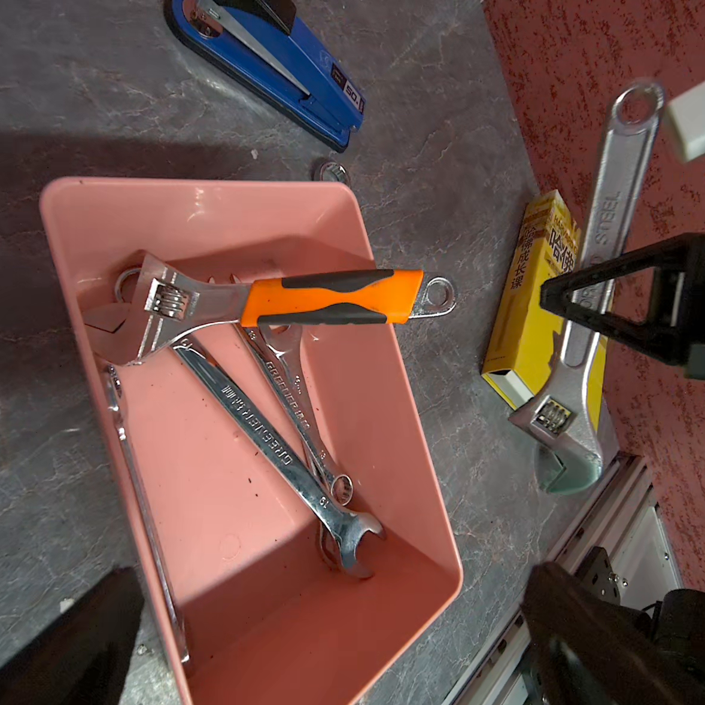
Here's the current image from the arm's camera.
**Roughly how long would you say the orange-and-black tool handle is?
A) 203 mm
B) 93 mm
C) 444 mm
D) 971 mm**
B) 93 mm

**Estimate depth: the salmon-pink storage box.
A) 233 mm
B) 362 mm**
A) 233 mm

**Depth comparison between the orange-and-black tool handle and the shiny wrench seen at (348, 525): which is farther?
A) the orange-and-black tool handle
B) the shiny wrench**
B) the shiny wrench

